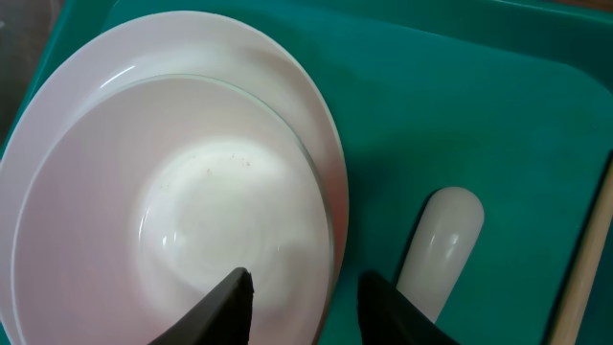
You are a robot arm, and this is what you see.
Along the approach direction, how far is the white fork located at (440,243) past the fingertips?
Still 27 mm.

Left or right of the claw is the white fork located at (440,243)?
Right, I think.

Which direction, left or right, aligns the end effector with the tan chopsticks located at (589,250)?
The tan chopsticks located at (589,250)? right.

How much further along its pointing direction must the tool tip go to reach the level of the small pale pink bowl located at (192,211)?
56 mm.

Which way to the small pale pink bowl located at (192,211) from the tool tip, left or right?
Pretty sure it's left.

